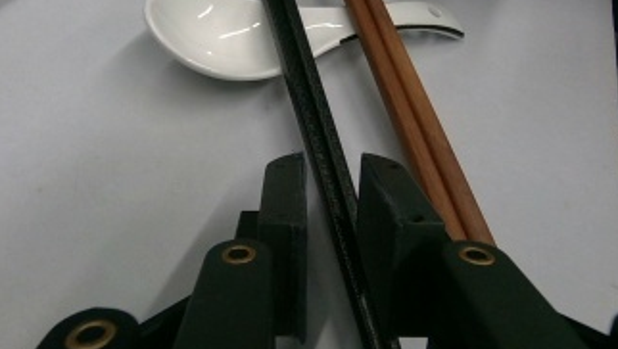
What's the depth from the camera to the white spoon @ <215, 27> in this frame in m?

0.138 m

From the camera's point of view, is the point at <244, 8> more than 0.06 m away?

Yes

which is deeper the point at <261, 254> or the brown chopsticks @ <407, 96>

The brown chopsticks @ <407, 96>

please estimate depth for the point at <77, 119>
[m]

0.125 m

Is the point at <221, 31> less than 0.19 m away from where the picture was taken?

Yes

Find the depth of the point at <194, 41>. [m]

0.130 m

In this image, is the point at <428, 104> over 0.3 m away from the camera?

No

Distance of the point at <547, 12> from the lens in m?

0.211 m

